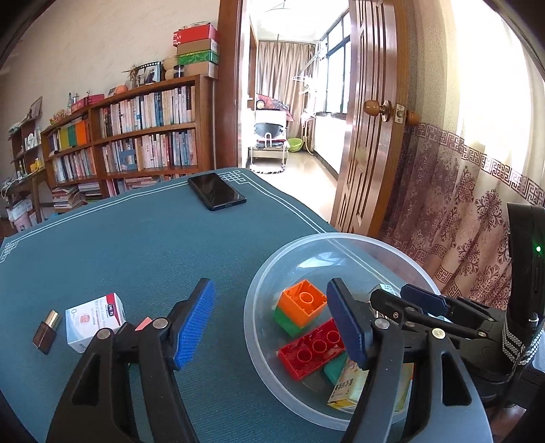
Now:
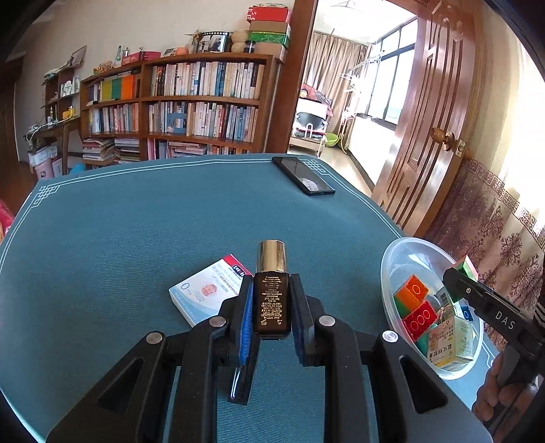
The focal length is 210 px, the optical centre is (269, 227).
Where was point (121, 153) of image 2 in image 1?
[86, 197]
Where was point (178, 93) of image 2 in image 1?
[124, 130]
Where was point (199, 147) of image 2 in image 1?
[152, 180]
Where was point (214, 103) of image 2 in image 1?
[157, 134]
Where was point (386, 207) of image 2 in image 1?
[347, 199]
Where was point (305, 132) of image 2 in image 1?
[265, 142]
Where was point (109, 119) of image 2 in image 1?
[70, 166]
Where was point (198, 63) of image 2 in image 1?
[137, 98]
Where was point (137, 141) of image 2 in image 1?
[97, 184]
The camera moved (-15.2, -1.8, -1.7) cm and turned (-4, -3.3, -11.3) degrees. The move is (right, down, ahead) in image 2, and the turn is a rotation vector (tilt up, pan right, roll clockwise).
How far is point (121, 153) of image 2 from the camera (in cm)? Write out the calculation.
Match in image 1: (86, 197)
Lens distortion: too large to triangulate
Depth by eye ≈ 119.3 cm
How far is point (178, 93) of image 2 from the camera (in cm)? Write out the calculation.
Match in image 1: (124, 130)
Lens distortion: too large to triangulate
Depth by eye ≈ 97.7 cm
